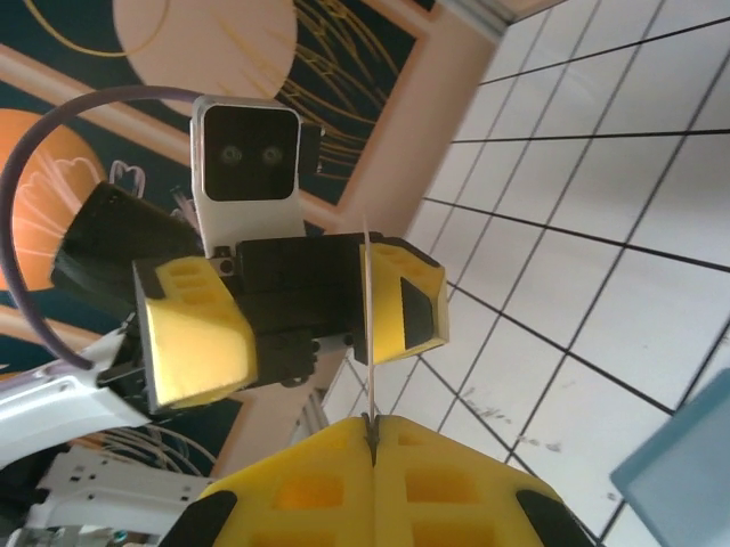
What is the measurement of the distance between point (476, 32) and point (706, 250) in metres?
0.60

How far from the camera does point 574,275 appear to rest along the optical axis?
0.40 m

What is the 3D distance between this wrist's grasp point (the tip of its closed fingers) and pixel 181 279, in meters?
0.09

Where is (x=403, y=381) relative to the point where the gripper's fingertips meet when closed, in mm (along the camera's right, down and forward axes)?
(48, 99, 493)

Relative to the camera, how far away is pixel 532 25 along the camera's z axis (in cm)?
63.7

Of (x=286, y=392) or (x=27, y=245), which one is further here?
(x=286, y=392)

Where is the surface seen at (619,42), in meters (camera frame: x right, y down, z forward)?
(0.266, -0.245, 0.464)

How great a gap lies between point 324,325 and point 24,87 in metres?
0.64

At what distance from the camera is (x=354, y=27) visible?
70.4 centimetres

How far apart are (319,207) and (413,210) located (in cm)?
15.8

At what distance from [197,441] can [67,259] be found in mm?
659

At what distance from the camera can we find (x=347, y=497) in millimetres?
63

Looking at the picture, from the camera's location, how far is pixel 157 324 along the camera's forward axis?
132mm

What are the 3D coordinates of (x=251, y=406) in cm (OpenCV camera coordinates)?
(-20.8, 23.6, 82.7)

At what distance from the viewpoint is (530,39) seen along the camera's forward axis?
627 mm

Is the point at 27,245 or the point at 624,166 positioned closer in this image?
the point at 624,166

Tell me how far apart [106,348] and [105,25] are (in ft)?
1.70

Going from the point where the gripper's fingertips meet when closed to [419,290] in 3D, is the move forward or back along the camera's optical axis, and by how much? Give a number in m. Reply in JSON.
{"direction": "forward", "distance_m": 0.071}

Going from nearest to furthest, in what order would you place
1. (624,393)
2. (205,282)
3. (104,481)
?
(205,282), (624,393), (104,481)

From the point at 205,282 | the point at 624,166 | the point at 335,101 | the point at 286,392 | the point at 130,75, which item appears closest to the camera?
the point at 205,282

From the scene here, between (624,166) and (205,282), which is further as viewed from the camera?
(624,166)

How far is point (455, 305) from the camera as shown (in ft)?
1.79

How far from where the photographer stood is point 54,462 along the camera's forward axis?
420mm

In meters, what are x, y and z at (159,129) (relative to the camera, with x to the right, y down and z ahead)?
(-0.304, -0.221, 0.662)

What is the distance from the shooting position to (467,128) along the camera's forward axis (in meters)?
0.70

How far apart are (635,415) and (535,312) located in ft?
0.45

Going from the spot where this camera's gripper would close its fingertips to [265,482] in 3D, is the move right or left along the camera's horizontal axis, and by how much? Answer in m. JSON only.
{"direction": "left", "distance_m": 0.017}
